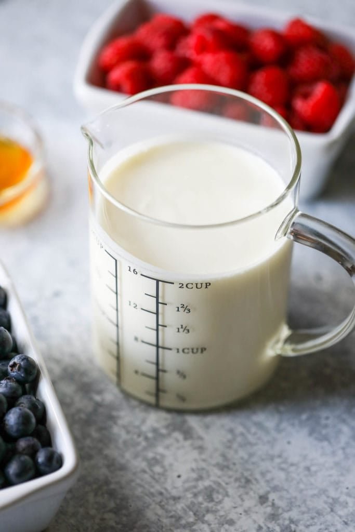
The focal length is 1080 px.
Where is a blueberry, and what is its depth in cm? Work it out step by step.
Pixel: (20, 469)
Opposite edges: (7, 478), (32, 460)
Apparent size = √((32 − 7)² + (478 − 460)²) = 31 px
True size ≈ 1.2 cm
Depth = focal length × true size / apparent size = 1080 × 1.2 / 31 = 41.8 cm
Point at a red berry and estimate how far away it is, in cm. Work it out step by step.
Pixel: (160, 32)
Opposite edges: (136, 39), (185, 26)
Apparent size = √((185 − 136)² + (39 − 26)²) = 51 px
True size ≈ 2.9 cm
Depth = focal length × true size / apparent size = 1080 × 2.9 / 51 = 61.4 cm
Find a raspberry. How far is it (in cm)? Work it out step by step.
Pixel: (318, 106)
Opposite edges: (307, 125), (331, 83)
Apparent size = √((331 − 307)² + (125 − 83)²) = 48 px
True size ≈ 2.6 cm
Depth = focal length × true size / apparent size = 1080 × 2.6 / 48 = 58.5 cm
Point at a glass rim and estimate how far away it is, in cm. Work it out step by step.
Pixel: (206, 88)
Opposite edges: (88, 147), (301, 158)
Apparent size = √((301 − 88)² + (158 − 147)²) = 213 px
True size ≈ 8.9 cm
Depth = focal length × true size / apparent size = 1080 × 8.9 / 213 = 45.1 cm
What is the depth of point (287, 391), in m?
0.51
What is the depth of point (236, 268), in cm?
44.0
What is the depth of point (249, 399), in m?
0.51
